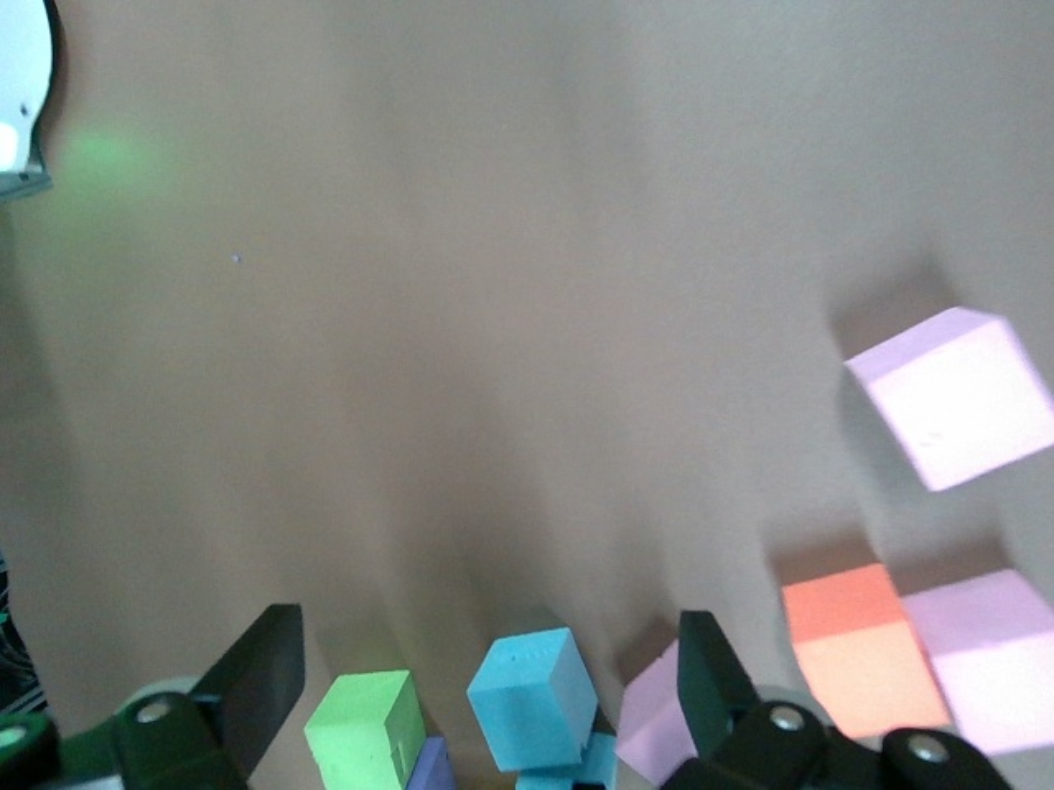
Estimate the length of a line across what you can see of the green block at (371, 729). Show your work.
Actual size: about 8.9 cm
Edges: (305, 729), (424, 729)
Size in pixels = 424 - 305 = 119 px
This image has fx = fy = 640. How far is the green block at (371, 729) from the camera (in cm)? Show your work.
Depth = focal length * actual size / size in pixels = 640 * 8.9 / 119 = 47.9 cm
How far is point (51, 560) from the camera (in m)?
0.567
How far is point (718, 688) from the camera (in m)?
0.116
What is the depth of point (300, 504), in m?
0.479
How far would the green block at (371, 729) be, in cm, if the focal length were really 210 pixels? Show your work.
Depth = focal length * actual size / size in pixels = 210 * 8.9 / 119 = 15.7 cm
